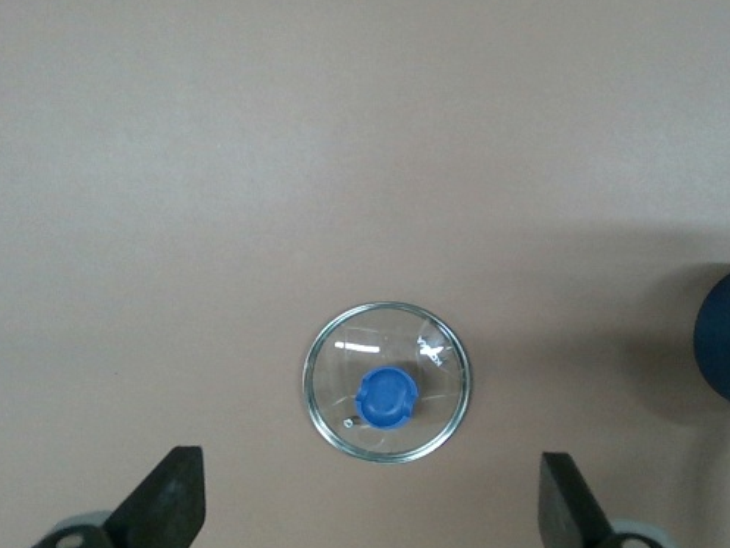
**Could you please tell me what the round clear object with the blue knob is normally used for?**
Covering a pot or pan

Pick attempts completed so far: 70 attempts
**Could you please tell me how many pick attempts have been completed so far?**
So far, 70 pick attempts have been completed.

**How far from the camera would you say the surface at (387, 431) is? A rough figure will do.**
approximately 60 cm

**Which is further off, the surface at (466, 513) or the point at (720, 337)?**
the surface at (466, 513)

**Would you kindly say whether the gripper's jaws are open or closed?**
Open

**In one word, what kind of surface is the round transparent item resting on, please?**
Table

